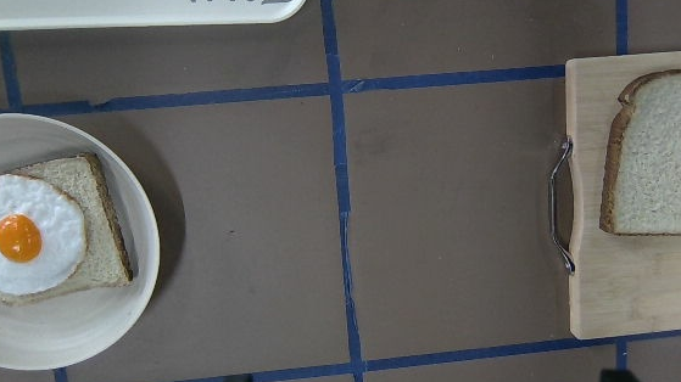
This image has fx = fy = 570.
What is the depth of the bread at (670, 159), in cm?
45.7
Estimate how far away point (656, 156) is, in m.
0.454
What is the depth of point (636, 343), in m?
0.505
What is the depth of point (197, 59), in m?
0.437
